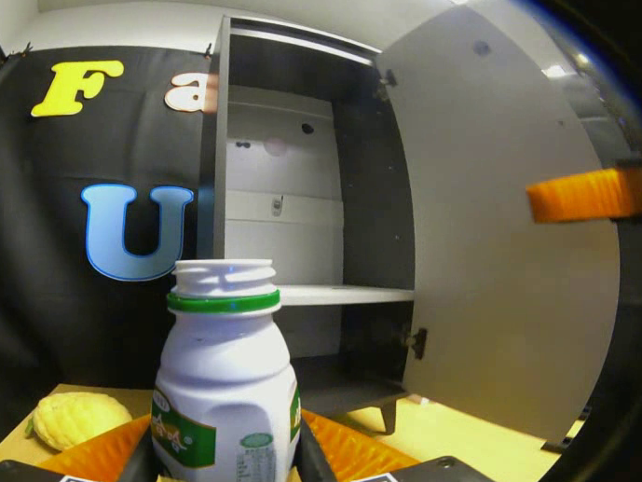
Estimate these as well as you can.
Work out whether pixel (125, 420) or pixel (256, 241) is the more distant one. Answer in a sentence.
Measured from the camera, the farther of pixel (125, 420) and pixel (256, 241) is pixel (256, 241).

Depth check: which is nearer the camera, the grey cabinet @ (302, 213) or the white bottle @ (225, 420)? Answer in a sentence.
Looking at the grey cabinet @ (302, 213) and the white bottle @ (225, 420), what sits nearer the lens is the white bottle.

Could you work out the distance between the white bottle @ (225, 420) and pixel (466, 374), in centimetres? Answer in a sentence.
The vector from the white bottle @ (225, 420) to pixel (466, 374) has a length of 44.0 cm.

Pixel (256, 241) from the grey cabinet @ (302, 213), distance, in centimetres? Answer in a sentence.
Measured in 3D, the distance from pixel (256, 241) to the grey cabinet @ (302, 213) is 14.2 cm.

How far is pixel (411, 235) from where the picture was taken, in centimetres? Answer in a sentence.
Pixel (411, 235) is at a depth of 55.5 cm.

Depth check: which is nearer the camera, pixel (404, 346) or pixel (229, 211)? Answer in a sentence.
Between pixel (404, 346) and pixel (229, 211), the one that comes first in depth is pixel (404, 346).

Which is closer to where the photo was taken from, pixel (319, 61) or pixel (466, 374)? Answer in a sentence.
Of pixel (319, 61) and pixel (466, 374), the one in front from the camera's view is pixel (466, 374).

